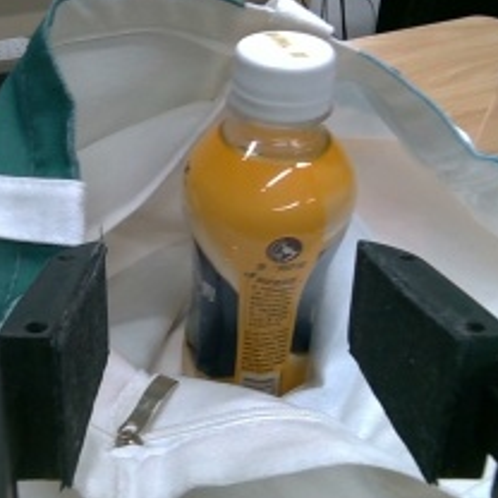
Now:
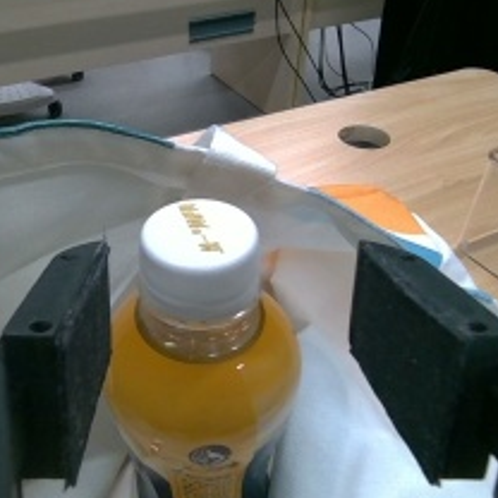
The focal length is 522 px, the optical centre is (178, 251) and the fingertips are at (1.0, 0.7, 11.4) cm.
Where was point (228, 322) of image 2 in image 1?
[304, 126]
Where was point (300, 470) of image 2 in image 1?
[339, 309]
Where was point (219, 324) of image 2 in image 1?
[297, 127]
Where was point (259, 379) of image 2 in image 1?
[328, 183]
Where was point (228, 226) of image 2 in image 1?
[310, 44]
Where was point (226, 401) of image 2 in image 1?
[301, 196]
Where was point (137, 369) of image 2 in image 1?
[223, 174]
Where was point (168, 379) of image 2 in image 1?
[252, 178]
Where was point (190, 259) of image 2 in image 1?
[282, 63]
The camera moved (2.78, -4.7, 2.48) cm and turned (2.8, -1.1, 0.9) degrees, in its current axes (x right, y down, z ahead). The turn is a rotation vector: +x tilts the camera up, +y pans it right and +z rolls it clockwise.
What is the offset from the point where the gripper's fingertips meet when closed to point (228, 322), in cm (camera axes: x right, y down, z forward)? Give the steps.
In image 1: (304, 126)
Lens distortion: small
Corrected for the turn = (304, 126) rotated by (-2.8, 1.1, -0.9) degrees = (311, 150)
Parallax in y = 150 - 322 = -172 px
Pixels from centre = 150 - 251 = -101 px
Depth = (focal length * move down - pixels from centre * move ahead) / parallax = (522 * (-4.7) - (-101) * 2.48) / (-172) = (-2453.4 - (-250.48)) / (-172) = -2202.92 / (-172) = 12.8 cm
Right of the camera = (x - centre x) * depth / focal length = (228 - 178) * 12.8 / 522 = 1.2 cm
Down from the camera = (y - centre y) * depth / focal length = (322 - 251) * 12.8 / 522 = 1.7 cm
Offset = (right, down, depth) - fingertips = (1.2, 1.7, 12.8) - (1.0, 0.7, 11.4) = (0.2, 1.0, 1.4) cm
Between the fingers? maybe
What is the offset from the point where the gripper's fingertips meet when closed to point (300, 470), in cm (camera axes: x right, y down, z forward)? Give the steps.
In image 1: (339, 309)
Lens distortion: small
Corrected for the turn = (339, 309) rotated by (-2.8, 1.1, -0.9) degrees = (352, 333)
Parallax in y = 333 - 470 = -137 px
Pixels from centre = 333 - 251 = 82 px
Depth = (focal length * move down - pixels from centre * move ahead) / parallax = (522 * (-4.7) - 82 * 2.48) / (-137) = (-2453.4 - 203.36) / (-137) = -2656.76 / (-137) = 19.4 cm
Right of the camera = (x - centre x) * depth / focal length = (300 - 178) * 19.4 / 522 = 4.5 cm
Down from the camera = (y - centre y) * depth / focal length = (470 - 251) * 19.4 / 522 = 8.1 cm
Offset = (right, down, depth) - fingertips = (4.5, 8.1, 19.4) - (1.0, 0.7, 11.4) = (3.5, 7.4, 8.0) cm
Between the fingers? no
